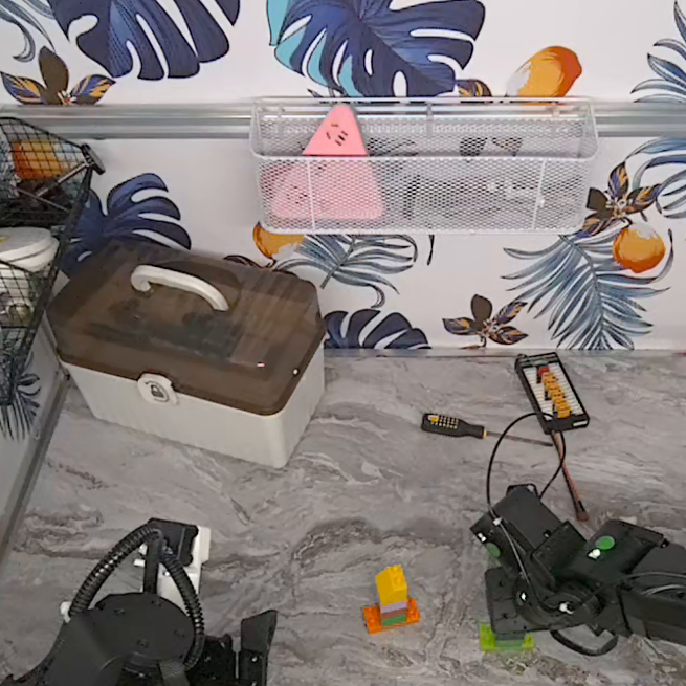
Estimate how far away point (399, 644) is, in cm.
92.7
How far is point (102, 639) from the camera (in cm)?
45.2
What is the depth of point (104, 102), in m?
0.950
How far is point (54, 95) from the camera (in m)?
0.941
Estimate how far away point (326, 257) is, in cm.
113.6
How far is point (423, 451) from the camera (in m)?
1.118
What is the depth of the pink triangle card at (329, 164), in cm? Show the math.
Actual size: about 12.5 cm
Endpoints: (329, 108), (329, 220)
Size in pixels = 220 - 108 = 112 px
Focal length: about 780 px
Distance = focal length * actual size / size in pixels = 780 * 12.5 / 112 = 87.1 cm
